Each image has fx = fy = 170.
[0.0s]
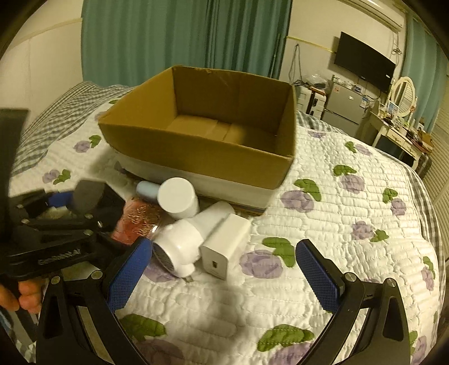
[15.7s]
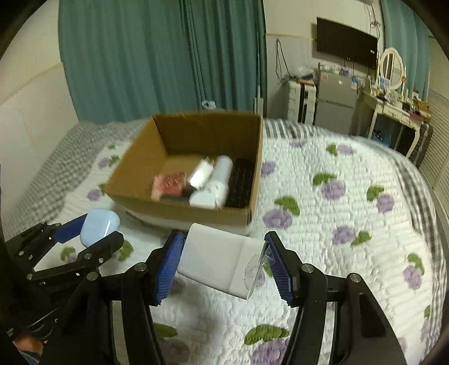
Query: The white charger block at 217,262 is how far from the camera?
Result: About 10.0cm from the camera.
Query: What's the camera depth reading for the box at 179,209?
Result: 20.2cm or so.
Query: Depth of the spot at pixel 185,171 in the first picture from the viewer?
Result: 17.4cm.
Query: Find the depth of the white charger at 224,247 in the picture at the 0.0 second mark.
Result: 14.5cm, roughly.
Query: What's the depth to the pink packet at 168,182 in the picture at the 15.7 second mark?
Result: Its depth is about 33.7cm.
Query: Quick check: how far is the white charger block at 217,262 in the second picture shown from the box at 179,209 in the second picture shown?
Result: That's roughly 11.5cm.
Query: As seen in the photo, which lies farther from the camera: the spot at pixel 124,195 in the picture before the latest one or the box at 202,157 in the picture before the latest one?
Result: The spot at pixel 124,195 in the picture before the latest one, by depth.
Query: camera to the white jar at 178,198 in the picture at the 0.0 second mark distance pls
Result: That's 15.7cm.
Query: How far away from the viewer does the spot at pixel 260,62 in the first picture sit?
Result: I'd say 160.1cm.
